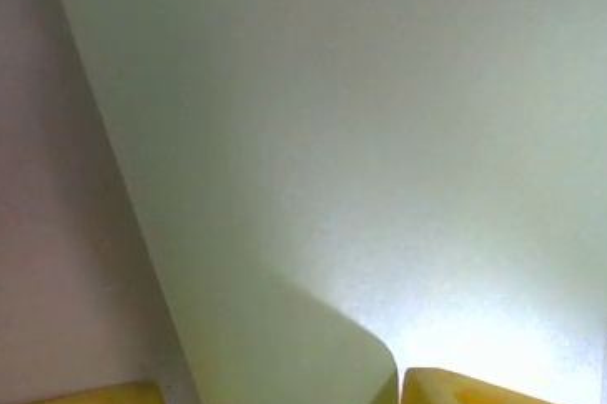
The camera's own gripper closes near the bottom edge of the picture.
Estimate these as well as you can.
The lateral correction needed for the paper located at (x=391, y=93) is to the right.
By my estimate, the paper located at (x=391, y=93) is 0.092 meters from the camera.
The up/down offset of the paper located at (x=391, y=93) from the tool axis, in the gripper's own frame, is 0.040 meters up.
